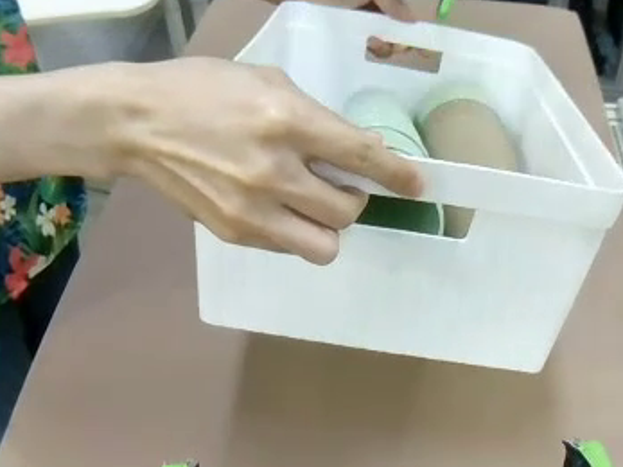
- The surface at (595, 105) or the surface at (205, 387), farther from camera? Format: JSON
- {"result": "surface at (595, 105)"}
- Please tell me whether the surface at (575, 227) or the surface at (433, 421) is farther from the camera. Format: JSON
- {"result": "surface at (433, 421)"}
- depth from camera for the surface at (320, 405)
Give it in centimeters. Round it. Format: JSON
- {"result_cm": 55}
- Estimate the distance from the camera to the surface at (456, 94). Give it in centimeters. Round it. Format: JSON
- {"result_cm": 59}
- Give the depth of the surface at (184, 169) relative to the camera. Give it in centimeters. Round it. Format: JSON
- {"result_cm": 28}
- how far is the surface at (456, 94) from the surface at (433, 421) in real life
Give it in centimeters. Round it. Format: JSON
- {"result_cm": 30}
